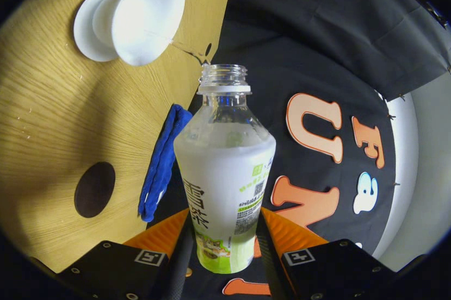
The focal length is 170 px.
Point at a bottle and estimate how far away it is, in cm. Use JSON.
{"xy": [223, 143], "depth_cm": 7.8}
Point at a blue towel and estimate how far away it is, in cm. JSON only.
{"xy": [179, 116], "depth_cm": 46.1}
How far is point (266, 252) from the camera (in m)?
0.08
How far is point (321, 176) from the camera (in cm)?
58.6
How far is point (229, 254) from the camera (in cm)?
10.6
